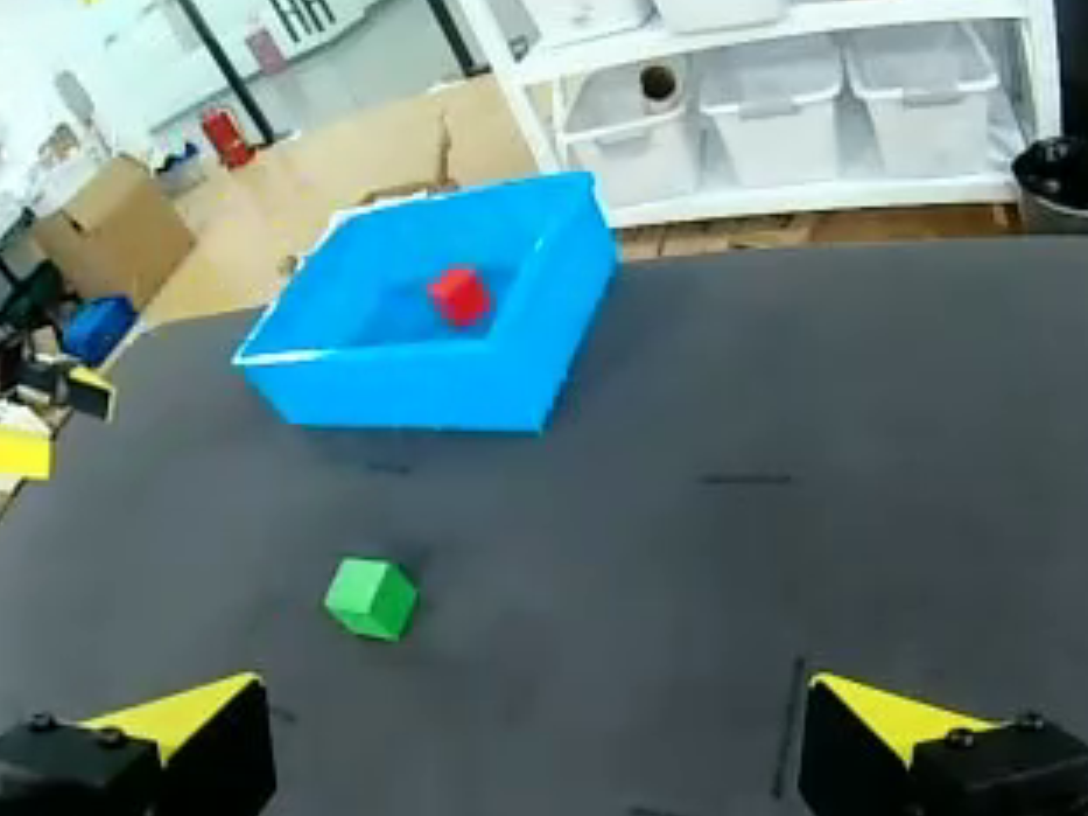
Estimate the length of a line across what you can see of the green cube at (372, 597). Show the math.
Actual span ≈ 4.4 cm
Endpoints: (334, 578), (412, 618)
Apparent span = sqrt((412 - 334)^2 + (618 - 578)^2) = 88 px
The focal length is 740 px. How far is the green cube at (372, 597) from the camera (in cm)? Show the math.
Distance = focal length * actual span / apparent span = 740 * 4.4 / 88 = 37.0 cm
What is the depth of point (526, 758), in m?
0.289
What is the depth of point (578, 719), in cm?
29.3
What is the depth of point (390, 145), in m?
2.940
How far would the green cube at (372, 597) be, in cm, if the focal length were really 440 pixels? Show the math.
Distance = focal length * actual span / apparent span = 440 * 4.4 / 88 = 22.0 cm
